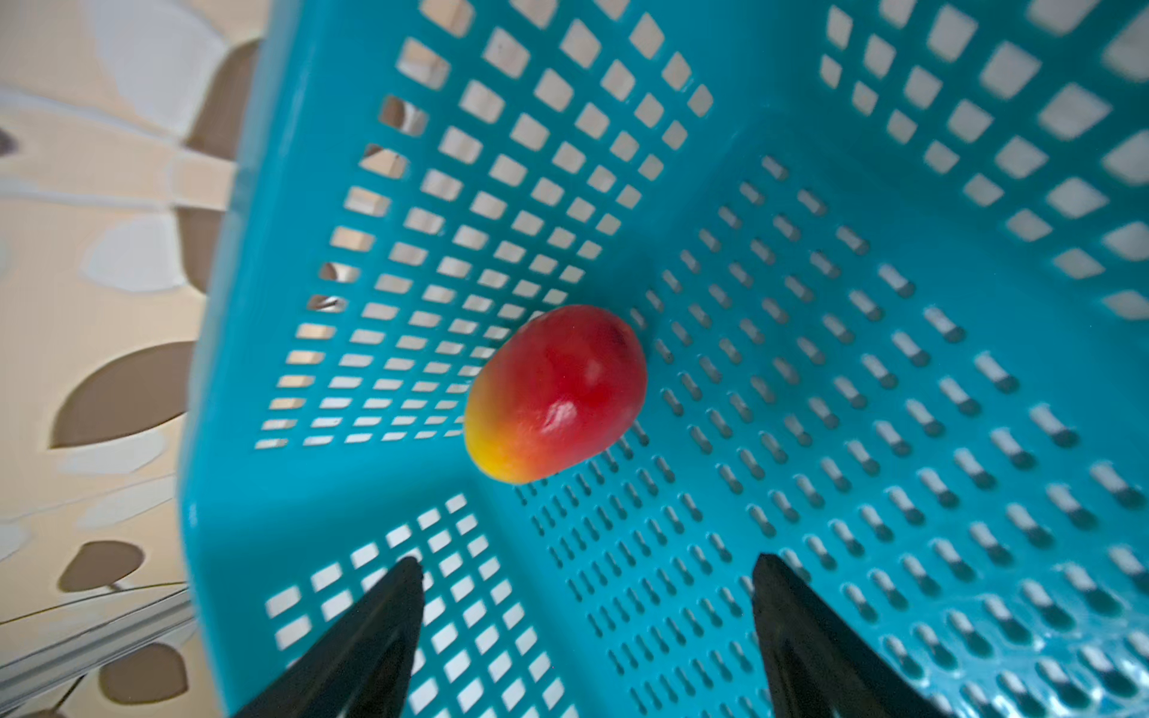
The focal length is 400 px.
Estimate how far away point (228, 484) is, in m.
0.14
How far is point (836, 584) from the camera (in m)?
0.12
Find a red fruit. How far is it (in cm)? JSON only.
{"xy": [560, 387], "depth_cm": 11.7}
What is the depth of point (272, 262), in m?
0.10
